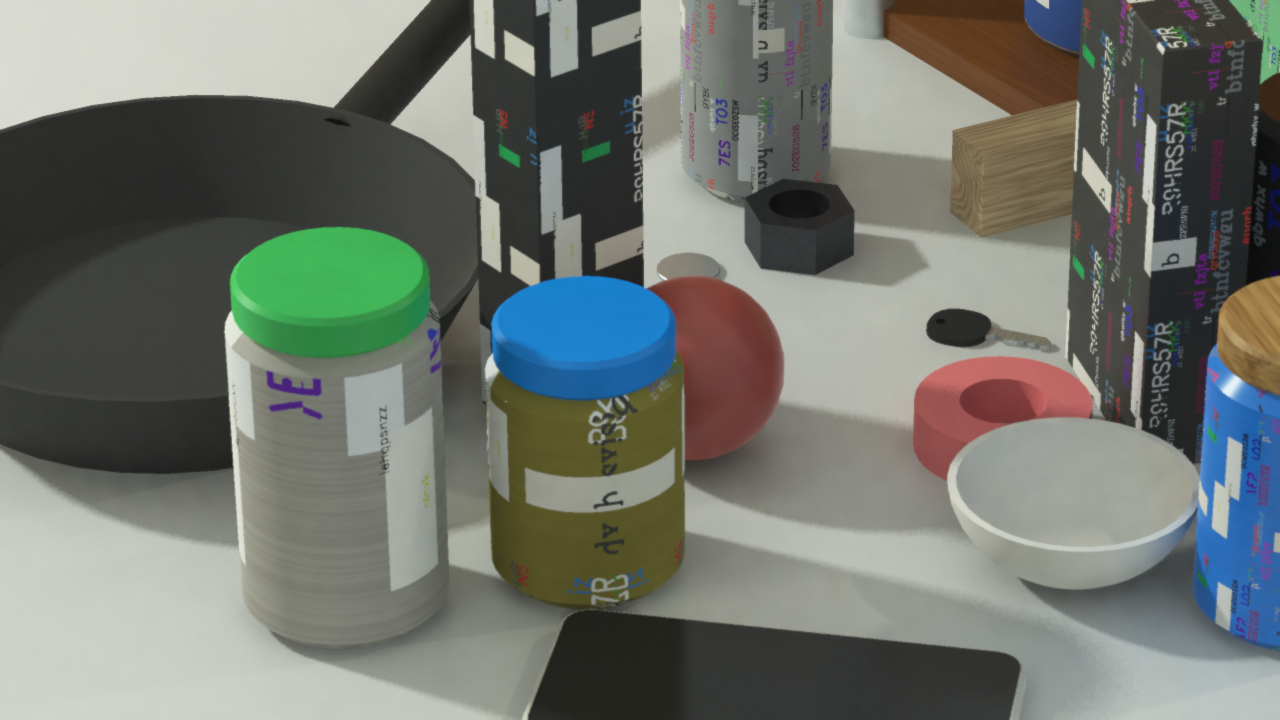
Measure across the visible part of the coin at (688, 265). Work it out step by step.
Real size: about 2.4 cm
Endpoints: (657, 267), (719, 265)
Size in the image = sqrt((719 - 657)^2 + (267 - 265)^2) = 62 px
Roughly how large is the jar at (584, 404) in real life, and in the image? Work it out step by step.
Real size: about 11.4 cm
Endpoints: (583, 276), (587, 608)
Size in the image = sqrt((587 - 583)^2 + (608 - 276)^2) = 332 px
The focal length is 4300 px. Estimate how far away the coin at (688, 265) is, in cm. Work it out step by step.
Depth = focal length * real size / size in the image = 4300 * 2.4 / 62 = 166.5 cm
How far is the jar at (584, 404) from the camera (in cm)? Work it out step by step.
Depth = focal length * real size / size in the image = 4300 * 11.4 / 332 = 147.7 cm
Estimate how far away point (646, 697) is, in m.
1.422
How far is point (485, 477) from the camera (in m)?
1.558
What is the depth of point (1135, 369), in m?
1.545
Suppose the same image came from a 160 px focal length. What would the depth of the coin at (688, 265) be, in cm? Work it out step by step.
Depth = focal length * real size / size in the image = 160 * 2.4 / 62 = 6.2 cm
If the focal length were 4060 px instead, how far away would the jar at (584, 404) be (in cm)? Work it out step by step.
Depth = focal length * real size / size in the image = 4060 * 11.4 / 332 = 139.4 cm
